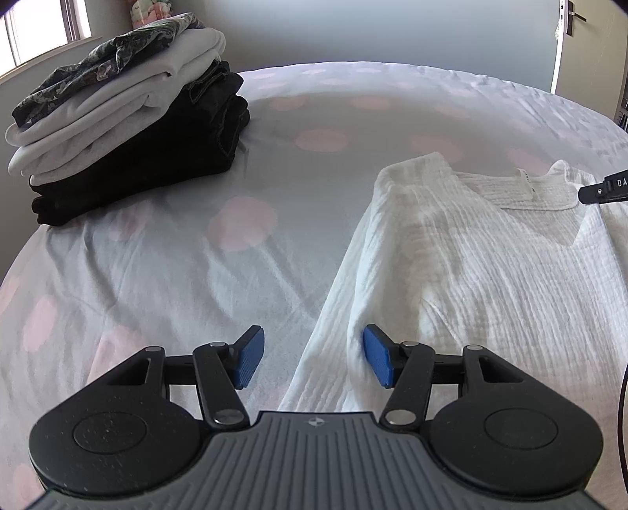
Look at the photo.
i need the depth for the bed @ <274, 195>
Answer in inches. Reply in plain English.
Close to 11.1 inches.
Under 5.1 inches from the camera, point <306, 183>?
No
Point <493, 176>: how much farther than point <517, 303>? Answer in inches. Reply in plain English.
I'd say 4.5 inches.
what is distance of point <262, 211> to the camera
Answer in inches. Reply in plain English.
Estimated at 10.6 inches.
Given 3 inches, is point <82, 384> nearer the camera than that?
No
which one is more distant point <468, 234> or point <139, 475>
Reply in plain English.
Point <468, 234> is the farther one.
